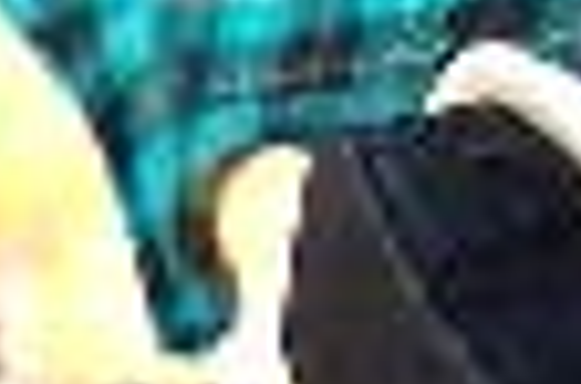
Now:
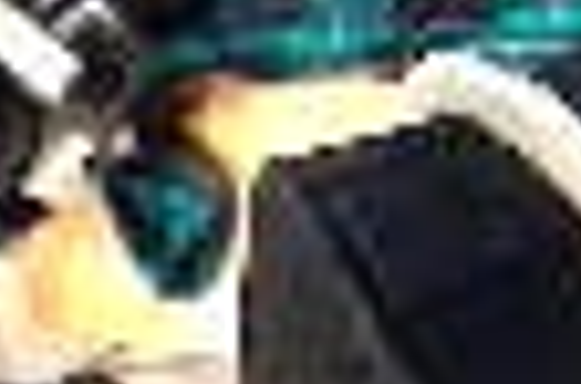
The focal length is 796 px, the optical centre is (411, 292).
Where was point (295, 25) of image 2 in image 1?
[338, 93]
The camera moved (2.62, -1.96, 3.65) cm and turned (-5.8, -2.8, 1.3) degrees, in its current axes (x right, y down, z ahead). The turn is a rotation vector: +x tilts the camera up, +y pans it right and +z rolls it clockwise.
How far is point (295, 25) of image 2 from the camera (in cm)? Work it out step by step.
In image 1: (338, 93)
Lens distortion: too large to triangulate
Depth by eye ≈ 30.8 cm
